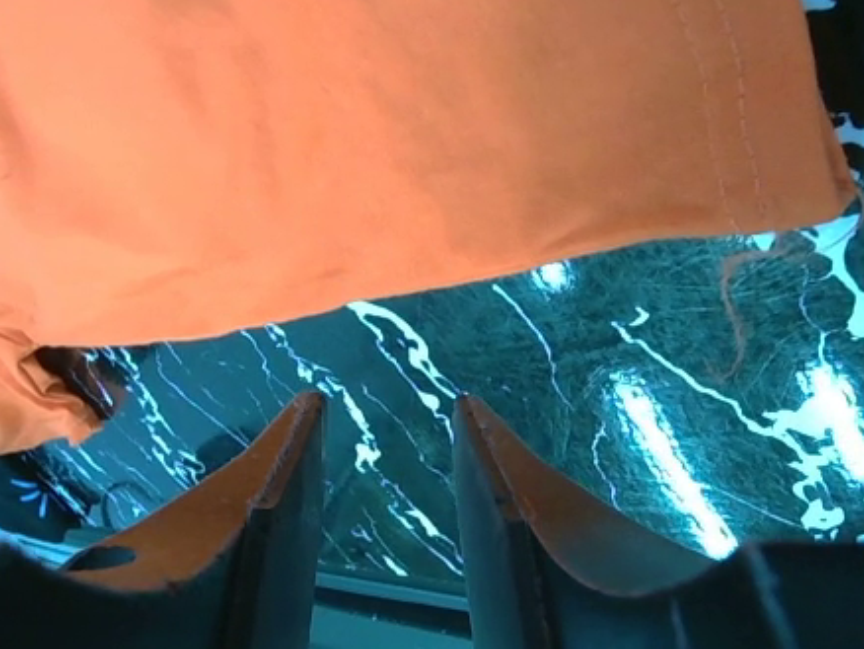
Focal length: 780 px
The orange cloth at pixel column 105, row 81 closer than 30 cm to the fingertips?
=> Yep
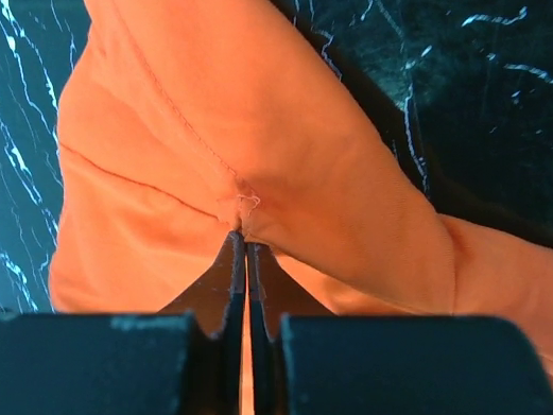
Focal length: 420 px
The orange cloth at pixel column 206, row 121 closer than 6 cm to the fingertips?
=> Yep
